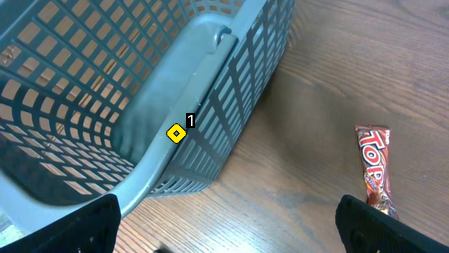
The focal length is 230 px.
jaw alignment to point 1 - left 3.0 centimeters and up 0.6 centimeters
